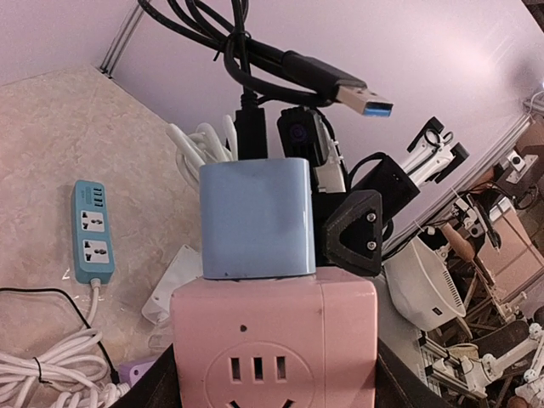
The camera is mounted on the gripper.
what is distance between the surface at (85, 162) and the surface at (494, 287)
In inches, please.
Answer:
168.2
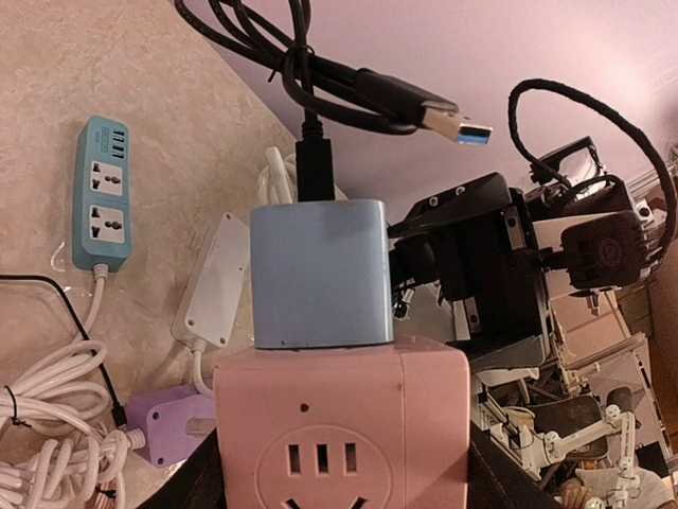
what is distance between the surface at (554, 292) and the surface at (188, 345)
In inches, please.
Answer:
12.2
